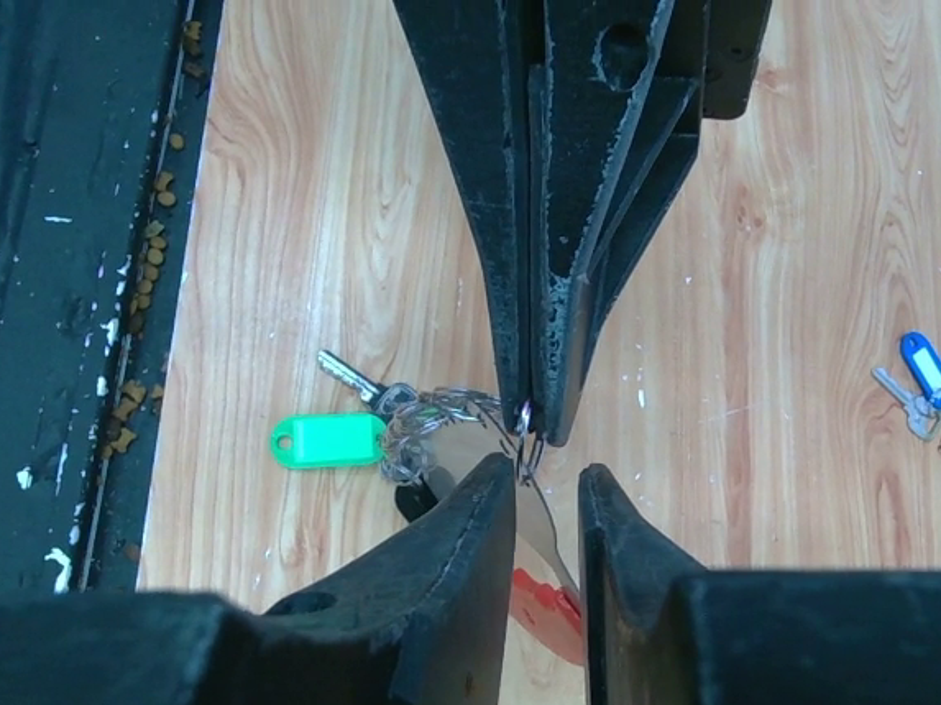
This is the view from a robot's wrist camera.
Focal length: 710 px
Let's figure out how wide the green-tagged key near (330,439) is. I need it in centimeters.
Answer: about 2.2 centimeters
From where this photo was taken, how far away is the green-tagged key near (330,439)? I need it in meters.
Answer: about 0.291 meters
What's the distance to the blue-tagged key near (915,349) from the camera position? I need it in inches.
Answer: about 16.0 inches
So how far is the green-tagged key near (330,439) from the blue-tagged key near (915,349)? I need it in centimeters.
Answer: about 32.3 centimeters
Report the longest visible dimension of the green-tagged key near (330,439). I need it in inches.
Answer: about 1.8 inches
